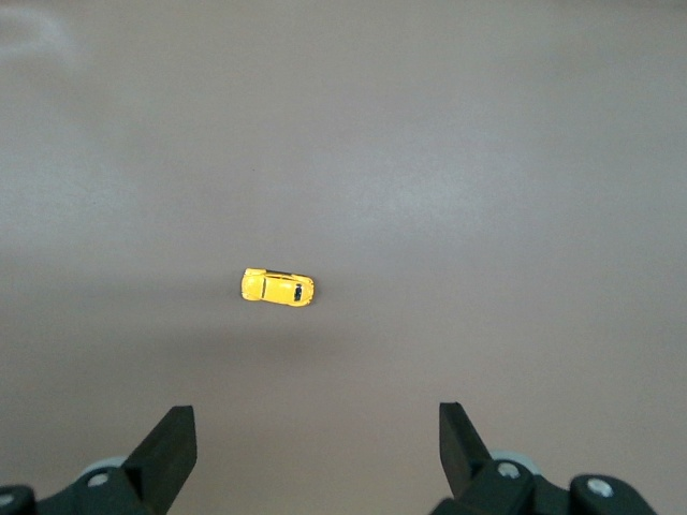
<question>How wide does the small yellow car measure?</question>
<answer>About 4.4cm</answer>
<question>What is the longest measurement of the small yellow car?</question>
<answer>About 10.3cm</answer>
